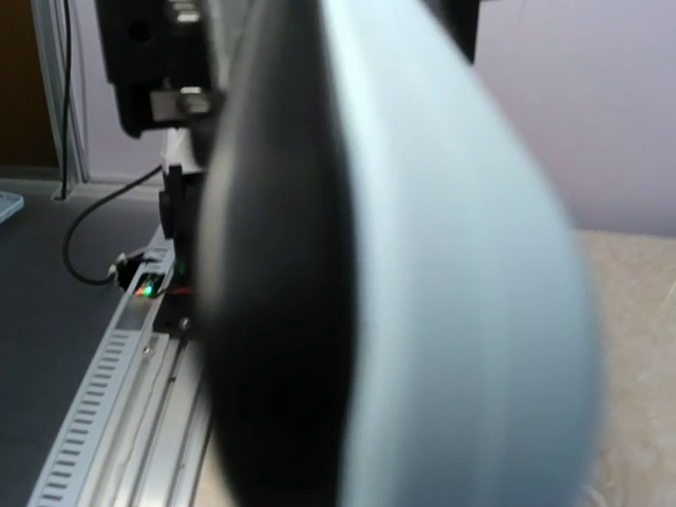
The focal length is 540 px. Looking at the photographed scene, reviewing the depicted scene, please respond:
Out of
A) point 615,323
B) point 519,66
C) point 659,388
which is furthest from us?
point 519,66

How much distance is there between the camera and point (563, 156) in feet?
2.458

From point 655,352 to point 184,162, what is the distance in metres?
0.551

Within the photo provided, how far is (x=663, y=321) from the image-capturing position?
0.604 m

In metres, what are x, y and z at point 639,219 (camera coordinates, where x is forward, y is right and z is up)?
(0.805, 0.499, 0.056)

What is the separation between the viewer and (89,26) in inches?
25.38

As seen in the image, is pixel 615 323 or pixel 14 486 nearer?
pixel 14 486

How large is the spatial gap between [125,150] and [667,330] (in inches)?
30.36

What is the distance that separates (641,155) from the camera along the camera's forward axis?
740 mm

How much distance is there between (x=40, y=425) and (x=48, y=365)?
0.236 ft

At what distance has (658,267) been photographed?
27.49 inches

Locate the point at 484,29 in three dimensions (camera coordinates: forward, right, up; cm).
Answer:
(64.9, 19.5, 28.9)

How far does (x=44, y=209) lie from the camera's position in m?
0.703

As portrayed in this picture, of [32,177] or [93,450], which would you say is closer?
[93,450]

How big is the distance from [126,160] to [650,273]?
771 millimetres

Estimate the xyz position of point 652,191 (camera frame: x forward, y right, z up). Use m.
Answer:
(0.774, 0.505, 0.098)

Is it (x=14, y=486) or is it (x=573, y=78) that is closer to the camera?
(x=14, y=486)

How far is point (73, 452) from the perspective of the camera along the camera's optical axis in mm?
412

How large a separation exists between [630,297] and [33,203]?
828 mm

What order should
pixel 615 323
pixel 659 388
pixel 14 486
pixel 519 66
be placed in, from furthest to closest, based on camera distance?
pixel 519 66 → pixel 615 323 → pixel 659 388 → pixel 14 486

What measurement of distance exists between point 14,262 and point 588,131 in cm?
79.4

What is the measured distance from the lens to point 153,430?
44.1 centimetres

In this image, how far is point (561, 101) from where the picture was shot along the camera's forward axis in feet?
2.299
